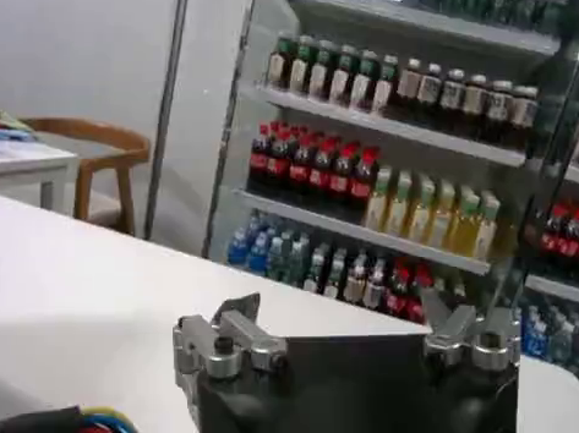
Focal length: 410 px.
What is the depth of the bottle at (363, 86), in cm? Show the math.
Real size ≈ 18.2 cm
Edge pixels: (359, 109), (370, 52)
Size in pixels = √((370 - 359)² + (109 - 52)²) = 58 px
Distance = focal length × real size / size in pixels = 410 × 18.2 / 58 = 128.7 cm
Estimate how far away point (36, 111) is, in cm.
218.4
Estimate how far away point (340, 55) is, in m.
1.315
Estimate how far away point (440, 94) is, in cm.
128.0
